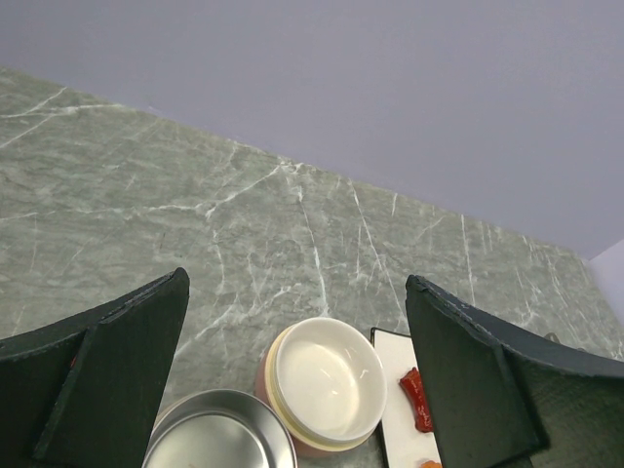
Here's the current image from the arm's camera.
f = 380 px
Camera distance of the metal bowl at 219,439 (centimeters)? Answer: 30.5 cm
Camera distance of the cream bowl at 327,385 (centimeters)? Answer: 36.9 cm
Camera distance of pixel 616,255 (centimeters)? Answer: 80.4 cm
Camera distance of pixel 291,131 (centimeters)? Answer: 56.8 cm
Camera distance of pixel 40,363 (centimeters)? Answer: 7.0 cm
